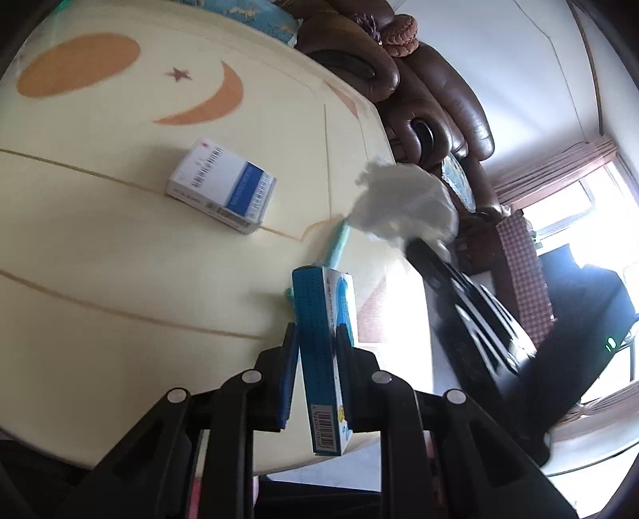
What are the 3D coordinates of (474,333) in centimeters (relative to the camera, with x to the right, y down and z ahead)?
(7.9, 3.2, 10.2)

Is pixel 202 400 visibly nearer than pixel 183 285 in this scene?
Yes

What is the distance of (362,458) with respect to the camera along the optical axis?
21.3cm

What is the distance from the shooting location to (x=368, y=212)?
6.11 inches

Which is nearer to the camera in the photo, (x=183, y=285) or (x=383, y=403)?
(x=383, y=403)

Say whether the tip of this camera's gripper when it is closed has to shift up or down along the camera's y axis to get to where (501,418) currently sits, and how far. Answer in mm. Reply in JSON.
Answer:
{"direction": "down", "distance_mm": 32}

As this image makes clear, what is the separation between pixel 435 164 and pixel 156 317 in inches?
59.14

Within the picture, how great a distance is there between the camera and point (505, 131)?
1613mm

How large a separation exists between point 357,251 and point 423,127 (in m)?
1.12

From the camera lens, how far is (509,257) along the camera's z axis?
1.62m

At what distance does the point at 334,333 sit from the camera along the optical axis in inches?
4.69

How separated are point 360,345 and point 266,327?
0.11 m

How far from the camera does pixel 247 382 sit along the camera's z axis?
74mm

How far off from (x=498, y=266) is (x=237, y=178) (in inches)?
87.52

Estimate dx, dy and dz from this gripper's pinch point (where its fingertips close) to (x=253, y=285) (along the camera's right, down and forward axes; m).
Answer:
(-0.053, -0.021, 0.068)

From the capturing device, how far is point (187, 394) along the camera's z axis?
65 millimetres

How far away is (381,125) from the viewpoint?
22.01 inches

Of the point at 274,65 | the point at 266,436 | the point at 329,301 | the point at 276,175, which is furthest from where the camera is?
the point at 274,65

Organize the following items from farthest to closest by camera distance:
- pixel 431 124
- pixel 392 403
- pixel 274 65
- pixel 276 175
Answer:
pixel 431 124, pixel 274 65, pixel 276 175, pixel 392 403

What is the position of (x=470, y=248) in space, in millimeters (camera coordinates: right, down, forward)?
(1461, -197, 2000)

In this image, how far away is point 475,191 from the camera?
158.5 cm

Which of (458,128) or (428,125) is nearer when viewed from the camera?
(428,125)

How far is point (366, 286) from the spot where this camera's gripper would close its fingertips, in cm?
17.4

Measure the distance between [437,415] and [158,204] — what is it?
0.710 ft

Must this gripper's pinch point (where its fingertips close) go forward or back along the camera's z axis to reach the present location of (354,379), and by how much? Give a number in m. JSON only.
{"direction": "back", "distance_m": 0.053}

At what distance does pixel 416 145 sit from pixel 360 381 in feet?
4.47

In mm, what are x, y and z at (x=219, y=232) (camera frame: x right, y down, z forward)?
(-81, -31, 192)
